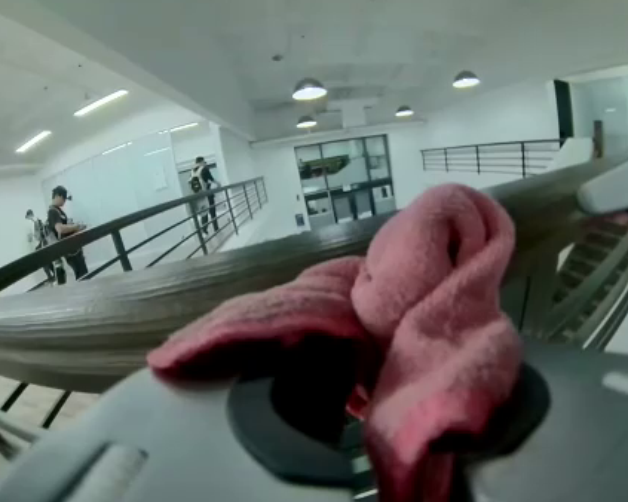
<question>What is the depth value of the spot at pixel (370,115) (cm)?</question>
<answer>643.8 centimeters.</answer>
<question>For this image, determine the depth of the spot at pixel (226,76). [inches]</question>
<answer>135.5 inches.</answer>
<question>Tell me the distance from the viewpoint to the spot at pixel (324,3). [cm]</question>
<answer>219.1 centimeters.</answer>
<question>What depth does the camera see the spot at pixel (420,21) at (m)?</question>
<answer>2.394 meters.</answer>
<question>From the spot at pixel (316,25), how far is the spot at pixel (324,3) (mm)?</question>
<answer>577 millimeters.</answer>
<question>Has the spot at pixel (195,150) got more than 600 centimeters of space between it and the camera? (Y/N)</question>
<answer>N.</answer>
